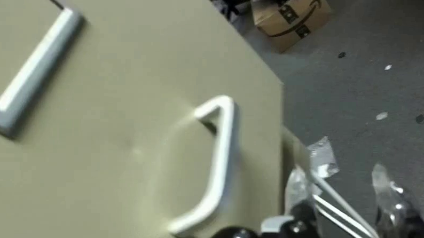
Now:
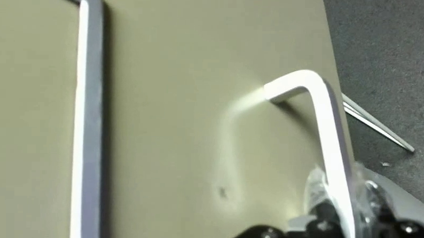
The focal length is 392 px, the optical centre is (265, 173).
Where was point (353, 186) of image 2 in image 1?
moved
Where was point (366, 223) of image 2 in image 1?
moved
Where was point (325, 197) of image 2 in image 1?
moved
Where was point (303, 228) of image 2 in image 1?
moved
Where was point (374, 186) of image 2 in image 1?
moved
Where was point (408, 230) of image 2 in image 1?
on the gripper
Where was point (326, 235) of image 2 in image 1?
on the gripper
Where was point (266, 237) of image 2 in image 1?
on the gripper
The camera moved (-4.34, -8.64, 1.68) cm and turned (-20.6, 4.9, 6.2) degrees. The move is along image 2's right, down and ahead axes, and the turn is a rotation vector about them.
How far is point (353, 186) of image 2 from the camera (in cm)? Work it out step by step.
Match in image 1: it moved, so can't triangulate
Depth by eye ≈ 15.8 cm
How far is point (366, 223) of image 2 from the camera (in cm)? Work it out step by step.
Match in image 1: it moved, so can't triangulate
Depth by eye ≈ 14.6 cm
